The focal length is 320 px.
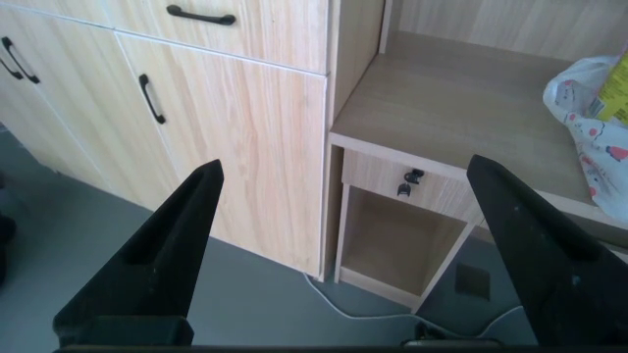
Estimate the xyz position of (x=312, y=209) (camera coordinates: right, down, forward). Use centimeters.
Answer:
(0.2, 6.2, 76.7)

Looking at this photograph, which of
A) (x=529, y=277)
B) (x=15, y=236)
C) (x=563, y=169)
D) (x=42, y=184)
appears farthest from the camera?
(x=42, y=184)

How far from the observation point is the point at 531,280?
92 millimetres

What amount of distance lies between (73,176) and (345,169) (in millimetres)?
1218

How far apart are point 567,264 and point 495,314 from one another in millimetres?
1144

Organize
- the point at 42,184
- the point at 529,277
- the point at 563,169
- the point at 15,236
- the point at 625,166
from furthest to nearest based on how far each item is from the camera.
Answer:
the point at 42,184 > the point at 15,236 > the point at 563,169 > the point at 625,166 > the point at 529,277

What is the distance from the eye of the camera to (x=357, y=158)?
0.601m

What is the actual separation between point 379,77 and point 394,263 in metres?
0.586

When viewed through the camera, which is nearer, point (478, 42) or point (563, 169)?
point (563, 169)

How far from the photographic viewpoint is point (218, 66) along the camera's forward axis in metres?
0.566

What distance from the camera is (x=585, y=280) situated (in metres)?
0.074

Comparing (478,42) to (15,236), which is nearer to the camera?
(478,42)

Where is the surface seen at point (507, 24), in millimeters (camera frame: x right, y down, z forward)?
(443, -360, 715)

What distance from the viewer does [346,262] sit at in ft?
3.327

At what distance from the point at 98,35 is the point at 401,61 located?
0.633m

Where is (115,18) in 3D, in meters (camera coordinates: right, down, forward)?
(-0.357, -0.302, 0.581)

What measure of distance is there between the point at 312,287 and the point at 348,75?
74.9 cm

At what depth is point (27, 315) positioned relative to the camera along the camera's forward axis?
3.495ft

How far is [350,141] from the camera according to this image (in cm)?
57.2

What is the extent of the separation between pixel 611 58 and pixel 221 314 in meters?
1.147

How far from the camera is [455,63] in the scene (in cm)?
72.0

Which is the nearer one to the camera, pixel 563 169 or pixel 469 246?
pixel 563 169

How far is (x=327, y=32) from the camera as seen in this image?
1.476 ft
